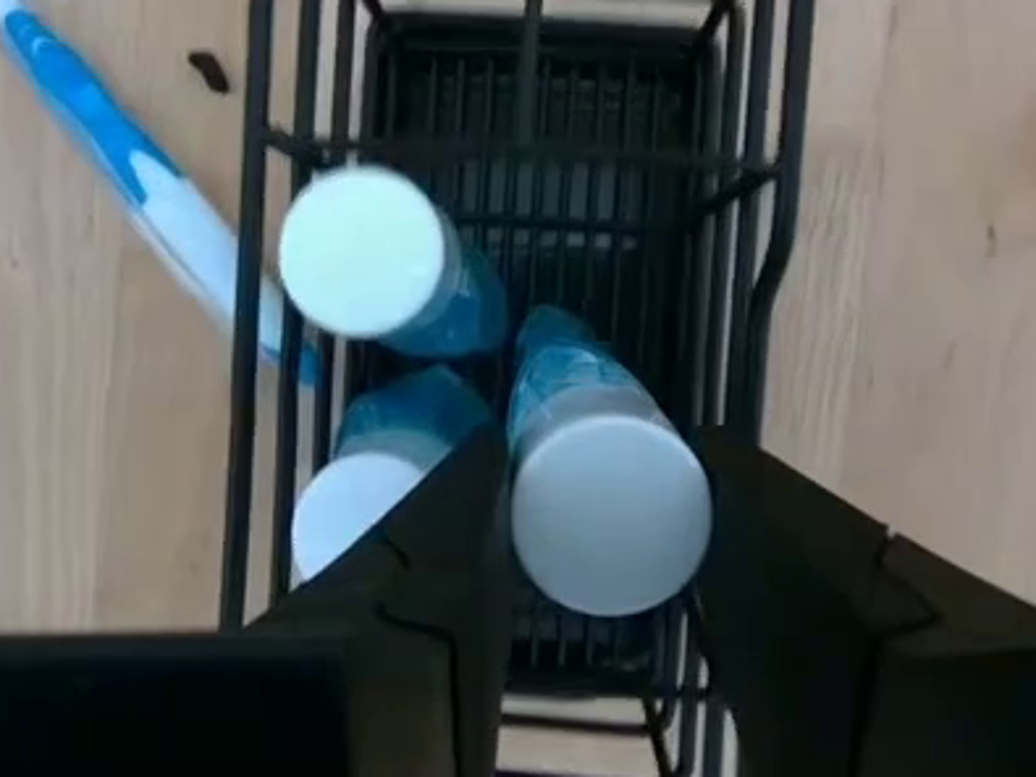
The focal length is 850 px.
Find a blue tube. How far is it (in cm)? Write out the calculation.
Location: (601, 502)
Endpoints: (514, 466), (695, 457)
Apparent span = √((695 - 514)² + (466 - 457)²) = 181 px
Physical span ≈ 1.9 cm
Depth = focal length · physical span / apparent span = 850 · 1.9 / 181 = 8.9 cm
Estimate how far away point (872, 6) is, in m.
0.21
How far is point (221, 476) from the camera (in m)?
0.22
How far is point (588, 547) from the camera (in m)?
0.09
